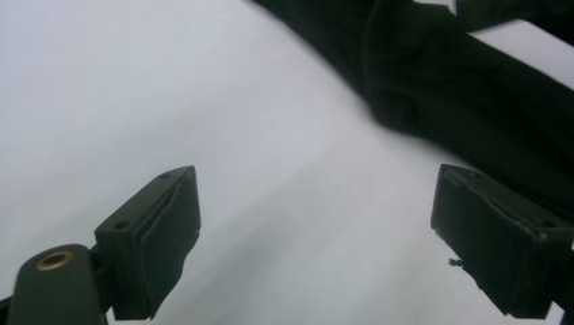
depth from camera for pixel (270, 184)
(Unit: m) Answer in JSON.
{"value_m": 0.170}
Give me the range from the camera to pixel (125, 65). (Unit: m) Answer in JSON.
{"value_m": 0.200}
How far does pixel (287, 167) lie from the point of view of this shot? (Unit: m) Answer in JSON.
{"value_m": 0.180}
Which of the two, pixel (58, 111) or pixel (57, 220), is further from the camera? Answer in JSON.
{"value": "pixel (58, 111)"}
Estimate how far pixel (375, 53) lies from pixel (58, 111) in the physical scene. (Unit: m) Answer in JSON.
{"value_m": 0.221}
